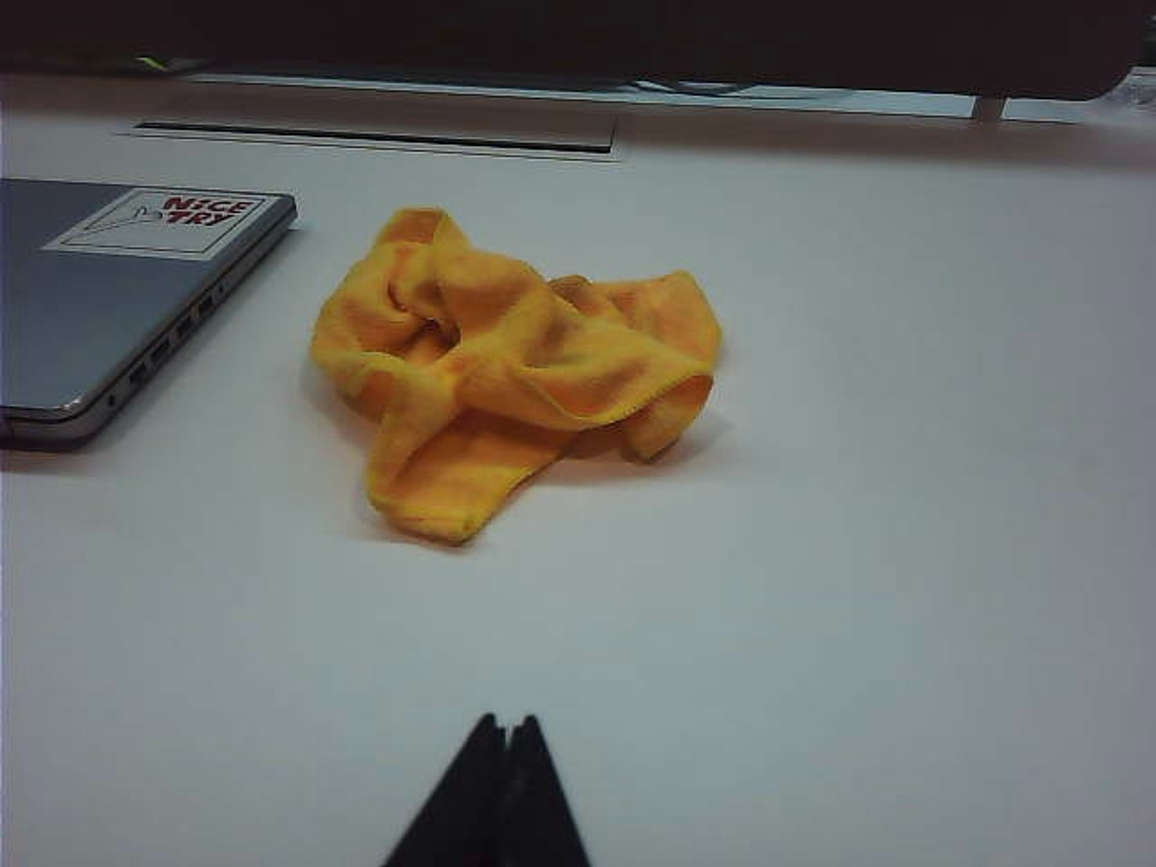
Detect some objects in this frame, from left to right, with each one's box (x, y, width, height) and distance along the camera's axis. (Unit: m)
- gray laptop: [0, 179, 296, 271], 0.392 m
- yellow cloth: [312, 208, 409, 336], 0.319 m

